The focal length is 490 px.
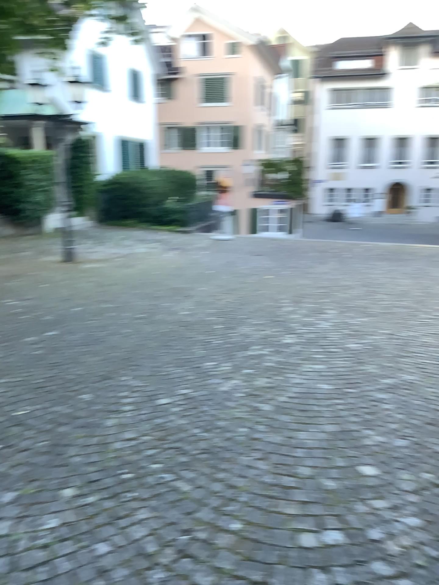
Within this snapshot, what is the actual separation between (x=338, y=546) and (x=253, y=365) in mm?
2245

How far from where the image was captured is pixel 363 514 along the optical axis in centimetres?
214

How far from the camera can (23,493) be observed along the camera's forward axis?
2260mm

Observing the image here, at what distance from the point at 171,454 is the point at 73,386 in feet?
4.20

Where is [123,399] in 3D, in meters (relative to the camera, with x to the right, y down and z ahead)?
(-0.65, 0.78, 3.36)

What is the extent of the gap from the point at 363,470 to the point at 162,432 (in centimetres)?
114

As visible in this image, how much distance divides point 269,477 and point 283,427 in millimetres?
595

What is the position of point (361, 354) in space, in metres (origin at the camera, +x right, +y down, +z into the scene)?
(1.32, 0.63, 4.53)

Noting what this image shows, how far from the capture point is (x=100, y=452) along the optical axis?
2.63 m

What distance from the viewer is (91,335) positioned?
4.88 meters

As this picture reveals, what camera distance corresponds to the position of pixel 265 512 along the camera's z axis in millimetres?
2137

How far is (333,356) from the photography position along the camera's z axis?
445cm

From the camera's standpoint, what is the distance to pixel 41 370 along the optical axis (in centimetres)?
390

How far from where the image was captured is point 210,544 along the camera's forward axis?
193cm

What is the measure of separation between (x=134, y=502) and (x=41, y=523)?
0.40m

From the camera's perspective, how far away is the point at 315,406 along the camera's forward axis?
3.31 meters

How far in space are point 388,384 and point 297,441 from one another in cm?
131

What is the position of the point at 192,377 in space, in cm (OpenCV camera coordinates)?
(-21, 72, 384)
